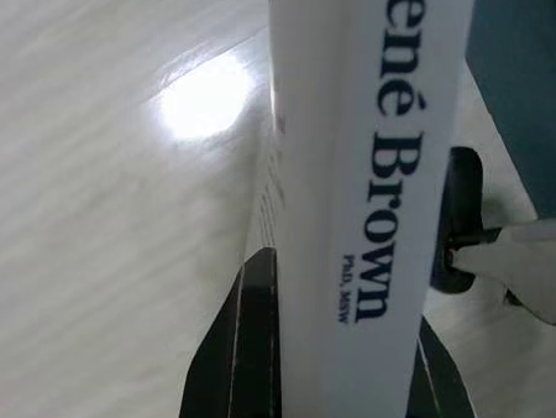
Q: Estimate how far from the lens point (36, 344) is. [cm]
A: Its depth is about 64.3 centimetres.
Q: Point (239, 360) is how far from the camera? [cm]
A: Roughly 6.9 centimetres from the viewpoint.
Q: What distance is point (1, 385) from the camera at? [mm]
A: That's 642 millimetres.
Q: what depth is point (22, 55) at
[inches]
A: Its depth is about 24.2 inches.
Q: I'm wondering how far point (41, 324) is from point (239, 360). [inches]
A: Approximately 25.9 inches.
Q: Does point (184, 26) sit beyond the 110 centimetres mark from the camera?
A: No.
